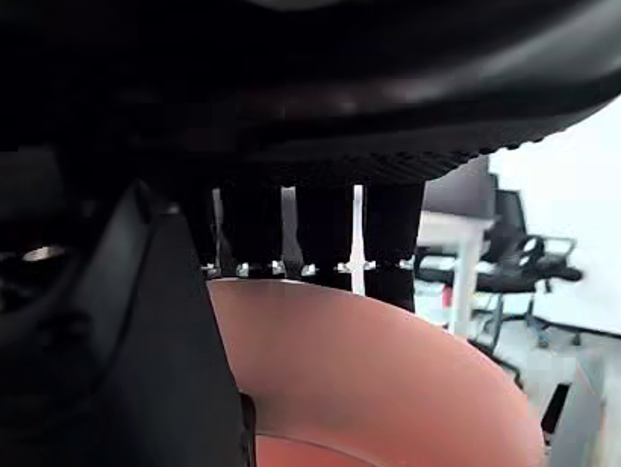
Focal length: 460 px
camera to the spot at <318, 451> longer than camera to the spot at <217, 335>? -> yes
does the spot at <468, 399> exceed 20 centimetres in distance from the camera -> no
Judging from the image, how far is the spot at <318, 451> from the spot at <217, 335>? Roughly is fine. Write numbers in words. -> six centimetres
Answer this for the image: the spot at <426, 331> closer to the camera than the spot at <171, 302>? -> no
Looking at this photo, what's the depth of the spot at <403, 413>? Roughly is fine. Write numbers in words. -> nine centimetres
